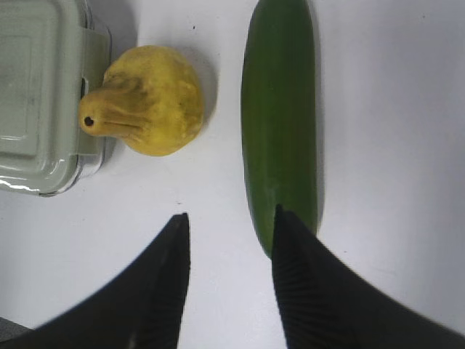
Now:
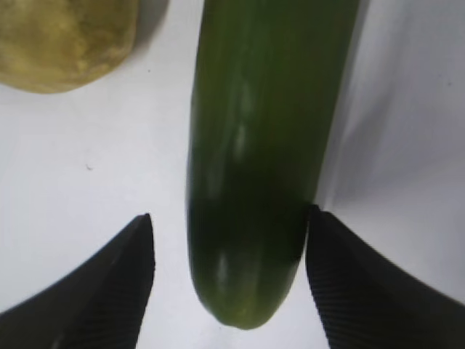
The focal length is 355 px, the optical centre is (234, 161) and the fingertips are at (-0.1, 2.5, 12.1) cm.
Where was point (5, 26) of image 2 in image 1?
[154, 120]
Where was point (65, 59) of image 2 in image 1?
[177, 133]
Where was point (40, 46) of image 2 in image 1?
[167, 128]
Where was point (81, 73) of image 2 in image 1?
[182, 140]
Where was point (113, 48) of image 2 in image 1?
[197, 125]
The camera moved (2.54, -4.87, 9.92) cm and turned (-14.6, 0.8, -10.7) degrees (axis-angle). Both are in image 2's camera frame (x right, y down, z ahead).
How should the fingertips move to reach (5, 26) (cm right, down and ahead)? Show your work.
Match in image 1: (154, 120)
Lens distortion: small
Without the rotation = (154, 120) rotated by (14.6, -0.8, 10.7) degrees = (161, 7)
Disparity in x = 161 - 5 = 156 px
Pixels from centre = 161 - 234 = -73 px
Depth = (focal length * move right - pixels from centre * move ahead) / disparity = (355 * 2.54 - (-73) * 9.92) / 156 = (901.7 - (-724.16)) / 156 = 1625.86 / 156 = 10.4 cm
Right of the camera = (x - centre x) * depth / focal length = (5 - 234) * 10.4 / 355 = -6.7 cm
Down from the camera = (y - centre y) * depth / focal length = (26 - 161) * 10.4 / 355 = -4.0 cm
From the fingertips = (right, down, depth) - fingertips = (-6.7, -4.0, 10.4) - (-0.1, 2.5, 12.1) = (-6.6, -6.5, -1.7) cm
Would closing now pinch that exact spot? no
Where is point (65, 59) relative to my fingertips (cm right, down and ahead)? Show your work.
Match in image 1: (177, 133)
Lens distortion: small
Without the rotation = (177, 133) rotated by (14.6, -0.8, 10.7) degrees = (184, 27)
Disparity in x = 184 - 65 = 119 px
Pixels from centre = 184 - 234 = -50 px
Depth = (focal length * move right - pixels from centre * move ahead) / disparity = (355 * 2.54 - (-50) * 9.92) / 119 = (901.7 - (-496)) / 119 = 1397.7 / 119 = 11.7 cm
Right of the camera = (x - centre x) * depth / focal length = (65 - 234) * 11.7 / 355 = -5.6 cm
Down from the camera = (y - centre y) * depth / focal length = (59 - 161) * 11.7 / 355 = -3.4 cm
From the fingertips = (right, down, depth) - fingertips = (-5.6, -3.4, 11.7) - (-0.1, 2.5, 12.1) = (-5.5, -5.9, -0.4) cm
Would closing now pinch that exact spot? no
